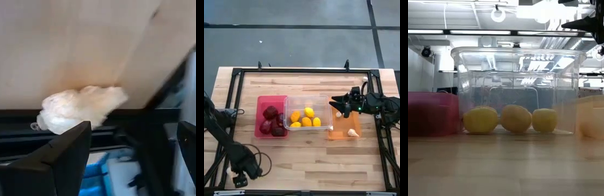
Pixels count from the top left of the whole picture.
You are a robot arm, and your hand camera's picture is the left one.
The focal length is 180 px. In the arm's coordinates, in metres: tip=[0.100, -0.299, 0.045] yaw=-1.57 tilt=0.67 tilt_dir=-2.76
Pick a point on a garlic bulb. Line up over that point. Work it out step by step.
Garlic bulb: at (81, 109)
Where the gripper would land: (111, 63)
Error right in the image ≈ -0.032 m
Error up in the image ≈ -0.014 m
Image right, in the arm's axes = (cos(yaw), sin(yaw)) = (cos(-1.57), sin(-1.57)) = (0.001, -1.000)
Image up, in the arm's axes = (-sin(yaw), cos(yaw)) = (1.000, 0.001)
Move = error right * image right + error up * image up = -0.032 * (0.001, -1.000) + (-0.014) * (1.000, 0.001) = (-0.014, 0.032) m
Goal = tip + move = (0.100, -0.299) + (-0.014, 0.032) = (0.086, -0.267) m
Length of the move = sqrt((-0.014)^2 + 0.032^2) = 0.035 m
Lined up already (within 0.02 m)? 0.035 >= 0.02, so no
